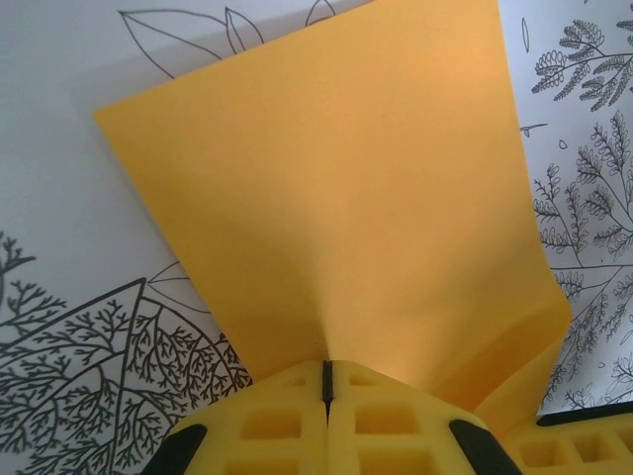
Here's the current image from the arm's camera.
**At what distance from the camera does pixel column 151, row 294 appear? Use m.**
Estimated at 0.07 meters.

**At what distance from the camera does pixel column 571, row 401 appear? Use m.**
Estimated at 0.15 meters.

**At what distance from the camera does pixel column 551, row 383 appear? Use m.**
Estimated at 0.14 meters.

